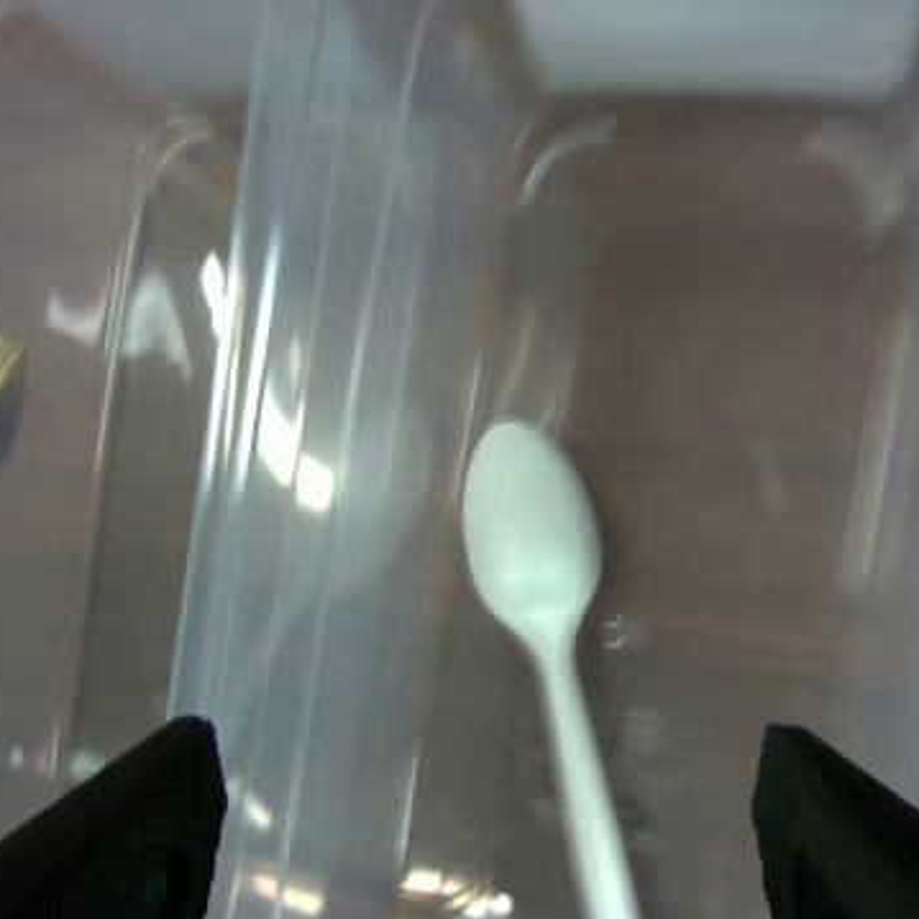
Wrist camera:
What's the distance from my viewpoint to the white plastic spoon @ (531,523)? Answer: 215 millimeters
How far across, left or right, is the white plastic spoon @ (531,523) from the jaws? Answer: Right: 11 millimeters
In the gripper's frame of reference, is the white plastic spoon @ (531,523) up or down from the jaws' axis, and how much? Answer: Down: 34 millimeters
